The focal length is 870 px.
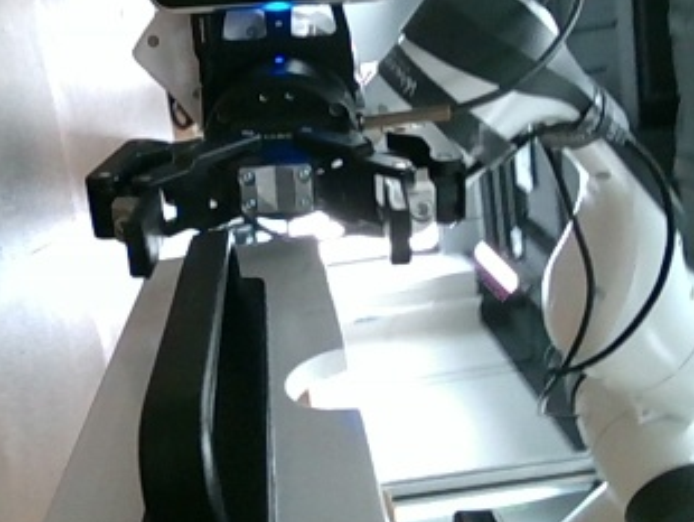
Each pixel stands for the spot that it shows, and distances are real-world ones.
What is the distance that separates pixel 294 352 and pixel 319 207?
13.1cm

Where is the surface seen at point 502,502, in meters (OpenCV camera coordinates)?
(0.270, 0.424, 1.597)

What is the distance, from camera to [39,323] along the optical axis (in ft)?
1.865

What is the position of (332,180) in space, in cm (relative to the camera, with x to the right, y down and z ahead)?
(-0.7, -3.7, 39.1)

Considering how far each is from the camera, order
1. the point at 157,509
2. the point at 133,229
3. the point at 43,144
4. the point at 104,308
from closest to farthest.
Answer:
the point at 157,509
the point at 133,229
the point at 43,144
the point at 104,308

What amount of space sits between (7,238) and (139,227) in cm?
20.4

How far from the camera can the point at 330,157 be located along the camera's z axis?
38.3 cm

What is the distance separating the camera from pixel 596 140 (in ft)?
2.220

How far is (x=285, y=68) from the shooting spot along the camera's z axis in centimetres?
39.1

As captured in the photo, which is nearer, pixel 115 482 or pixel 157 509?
pixel 157 509

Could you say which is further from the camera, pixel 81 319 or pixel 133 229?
pixel 81 319

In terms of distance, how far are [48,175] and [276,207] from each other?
0.327 meters

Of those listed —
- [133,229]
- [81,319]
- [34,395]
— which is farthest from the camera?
[81,319]

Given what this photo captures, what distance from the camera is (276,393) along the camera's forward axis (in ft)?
0.823

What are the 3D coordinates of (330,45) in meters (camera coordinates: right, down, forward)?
(-0.008, -0.100, 0.398)

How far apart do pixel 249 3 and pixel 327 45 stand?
44 mm

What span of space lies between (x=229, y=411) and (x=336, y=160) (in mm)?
181

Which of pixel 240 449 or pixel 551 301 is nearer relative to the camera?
pixel 240 449

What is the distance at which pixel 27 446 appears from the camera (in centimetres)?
51.8

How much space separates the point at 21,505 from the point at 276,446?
329 millimetres

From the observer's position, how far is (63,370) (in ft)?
2.027

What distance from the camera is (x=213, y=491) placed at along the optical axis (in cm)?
17.7

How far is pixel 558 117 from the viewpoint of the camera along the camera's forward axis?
63.3cm
